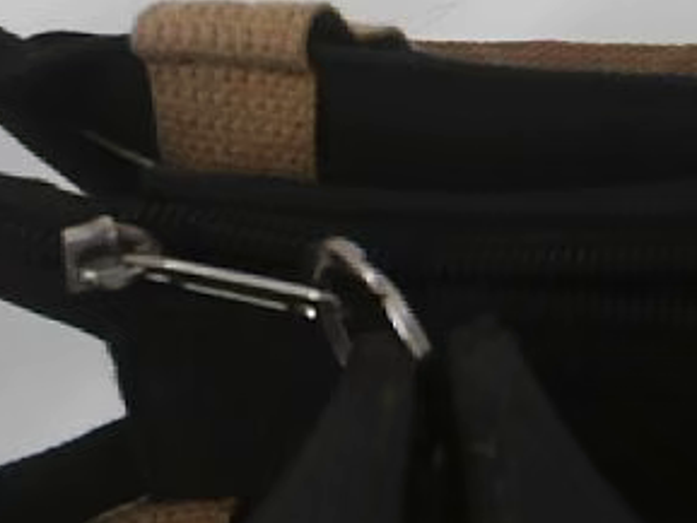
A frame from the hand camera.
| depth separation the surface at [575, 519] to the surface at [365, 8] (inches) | 12.6 |
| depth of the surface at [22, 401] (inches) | 16.1 |
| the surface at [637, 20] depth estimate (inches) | 14.6 |
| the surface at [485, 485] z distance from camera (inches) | 3.5 |
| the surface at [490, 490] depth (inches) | 3.5 |
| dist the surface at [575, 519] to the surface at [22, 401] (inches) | 13.7 |
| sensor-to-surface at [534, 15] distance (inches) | 15.0 |
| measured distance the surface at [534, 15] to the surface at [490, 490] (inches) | 12.3 |
